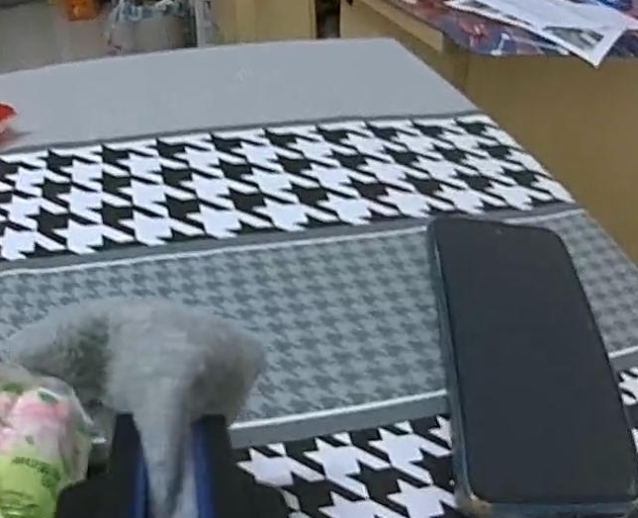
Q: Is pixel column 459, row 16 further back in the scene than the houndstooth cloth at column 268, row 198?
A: Yes
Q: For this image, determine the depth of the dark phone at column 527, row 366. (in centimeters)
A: 23.0cm or so.
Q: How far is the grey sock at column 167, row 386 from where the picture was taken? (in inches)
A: Roughly 4.3in from the viewpoint.
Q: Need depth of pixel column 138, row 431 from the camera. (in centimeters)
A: 10.2cm or so.
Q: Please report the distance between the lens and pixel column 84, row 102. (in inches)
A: Close to 16.5in.
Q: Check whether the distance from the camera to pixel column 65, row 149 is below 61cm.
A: Yes
